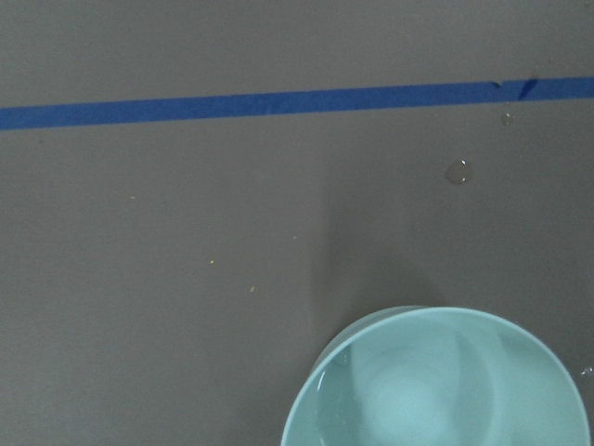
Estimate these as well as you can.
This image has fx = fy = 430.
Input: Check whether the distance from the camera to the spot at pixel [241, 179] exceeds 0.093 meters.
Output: yes
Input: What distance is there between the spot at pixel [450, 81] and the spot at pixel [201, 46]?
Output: roughly 0.106 meters
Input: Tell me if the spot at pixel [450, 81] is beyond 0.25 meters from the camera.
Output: no
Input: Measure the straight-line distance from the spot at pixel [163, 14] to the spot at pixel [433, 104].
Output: roughly 0.120 meters
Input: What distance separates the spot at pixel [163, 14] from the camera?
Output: roughly 0.178 meters
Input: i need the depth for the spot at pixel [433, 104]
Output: roughly 0.185 meters
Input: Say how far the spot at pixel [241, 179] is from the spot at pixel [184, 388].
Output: roughly 0.097 meters
